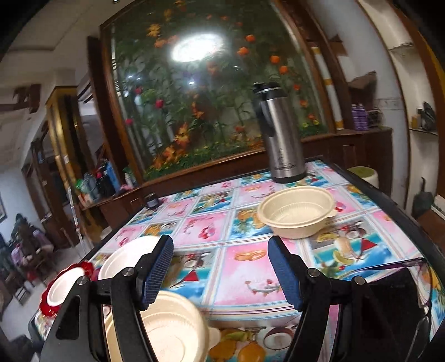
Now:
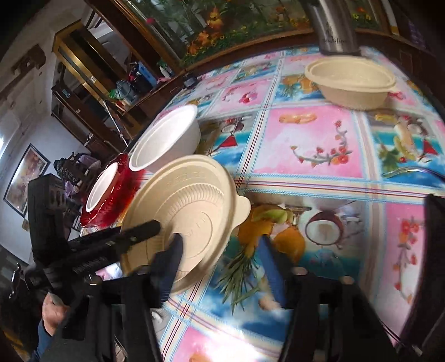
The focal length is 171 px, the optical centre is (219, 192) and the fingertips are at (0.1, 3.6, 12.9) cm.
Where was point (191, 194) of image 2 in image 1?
[158, 320]
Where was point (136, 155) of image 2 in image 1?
[103, 272]
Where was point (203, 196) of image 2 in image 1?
[171, 322]
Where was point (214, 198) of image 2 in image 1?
[181, 324]
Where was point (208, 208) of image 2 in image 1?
[177, 331]
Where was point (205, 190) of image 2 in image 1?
[172, 317]
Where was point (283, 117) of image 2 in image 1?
[238, 255]
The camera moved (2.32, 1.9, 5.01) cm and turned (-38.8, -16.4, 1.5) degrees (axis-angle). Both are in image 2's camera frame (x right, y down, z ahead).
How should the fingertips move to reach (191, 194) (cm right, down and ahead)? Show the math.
Same point in image 1: (158, 320)
Lens distortion: too large to triangulate
Depth ≈ 20.2 cm
Right of the camera = (x − centre x) × depth / focal length = (191 − 219) × 20.2 / 171 = -3.3 cm
Down from the camera = (y − centre y) × depth / focal length = (194 − 192) × 20.2 / 171 = 0.2 cm
From the fingertips = (right, down, depth) − fingertips = (-3.3, 0.2, 20.2) − (0.1, 3.6, 12.9) = (-3.4, -3.4, 7.3) cm
Between the fingers? no
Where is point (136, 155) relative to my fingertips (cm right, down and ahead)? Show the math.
Same point in image 1: (103, 272)
Lens distortion: too large to triangulate
Depth ≈ 28.9 cm
Right of the camera ≈ -15.7 cm
Down from the camera ≈ -7.0 cm
From the fingertips = (right, down, depth) − fingertips = (-15.7, -7.0, 28.9) − (0.1, 3.6, 12.9) = (-15.8, -10.6, 16.0) cm
Between the fingers? no
